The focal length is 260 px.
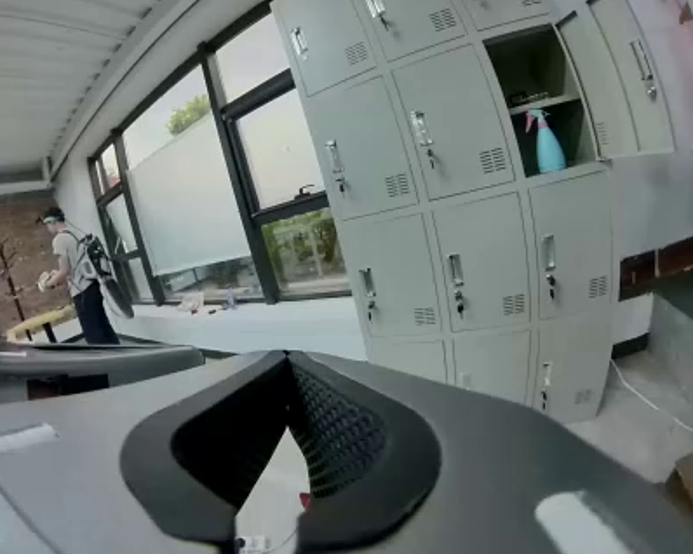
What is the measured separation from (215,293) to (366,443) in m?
2.378

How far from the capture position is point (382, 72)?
65.5 cm

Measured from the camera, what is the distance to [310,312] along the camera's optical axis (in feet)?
5.671

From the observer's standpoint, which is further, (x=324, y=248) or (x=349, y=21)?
(x=324, y=248)

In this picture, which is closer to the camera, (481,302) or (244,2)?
(481,302)

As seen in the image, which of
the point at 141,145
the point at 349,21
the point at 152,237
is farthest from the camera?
the point at 152,237

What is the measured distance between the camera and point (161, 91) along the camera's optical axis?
1.515 metres

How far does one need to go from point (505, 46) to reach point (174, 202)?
242.3 cm

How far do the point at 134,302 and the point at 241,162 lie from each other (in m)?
2.496

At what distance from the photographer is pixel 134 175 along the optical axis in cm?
196.1

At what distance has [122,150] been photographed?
1887 mm

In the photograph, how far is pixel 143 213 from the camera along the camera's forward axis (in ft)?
6.862

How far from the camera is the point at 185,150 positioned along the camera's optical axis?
168.2cm

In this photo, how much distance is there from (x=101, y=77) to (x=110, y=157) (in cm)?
99.0

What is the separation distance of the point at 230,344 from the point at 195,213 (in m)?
1.097

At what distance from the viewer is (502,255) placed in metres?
0.771

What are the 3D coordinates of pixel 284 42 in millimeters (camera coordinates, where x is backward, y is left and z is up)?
(-674, 184, 813)

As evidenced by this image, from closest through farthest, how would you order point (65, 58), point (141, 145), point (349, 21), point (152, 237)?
point (349, 21)
point (65, 58)
point (141, 145)
point (152, 237)

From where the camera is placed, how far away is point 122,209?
7.146 ft

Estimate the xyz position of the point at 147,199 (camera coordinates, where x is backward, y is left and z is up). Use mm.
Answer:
(-2009, 1921, 683)

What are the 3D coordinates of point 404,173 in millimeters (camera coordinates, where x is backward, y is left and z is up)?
(-762, -186, 305)

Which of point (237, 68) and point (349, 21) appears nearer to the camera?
point (349, 21)

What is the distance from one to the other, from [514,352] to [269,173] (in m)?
1.612
